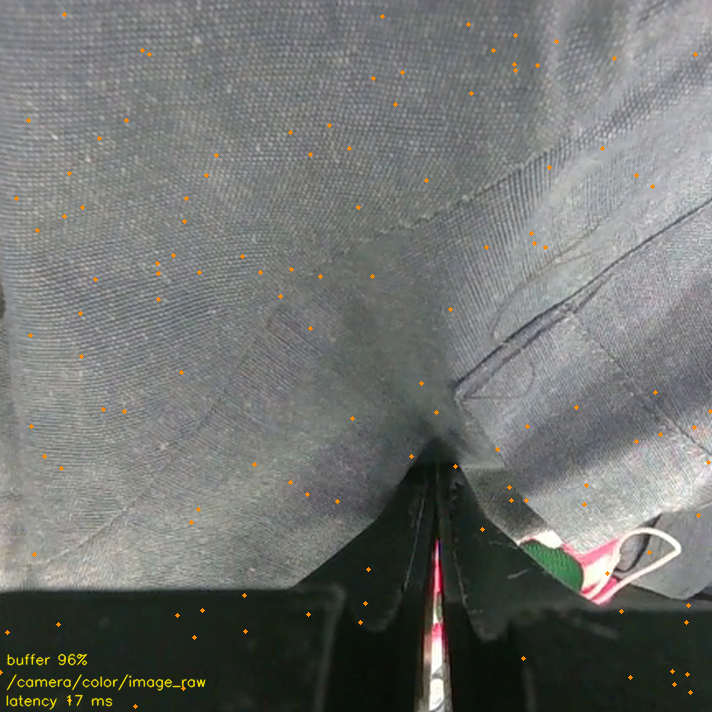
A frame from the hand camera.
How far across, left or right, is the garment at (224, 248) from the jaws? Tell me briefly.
Best guess: 1.1 in left.
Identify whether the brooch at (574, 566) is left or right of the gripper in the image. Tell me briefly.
I'm going with right.
